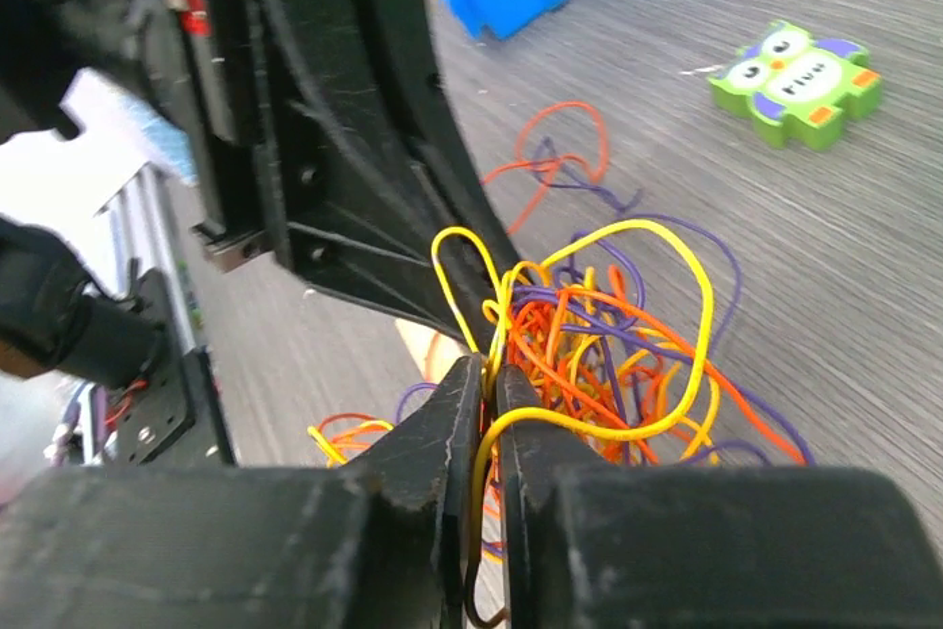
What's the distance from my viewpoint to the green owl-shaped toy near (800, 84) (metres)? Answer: 0.278 m.
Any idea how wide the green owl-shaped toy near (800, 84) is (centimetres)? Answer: 5.8 cm.
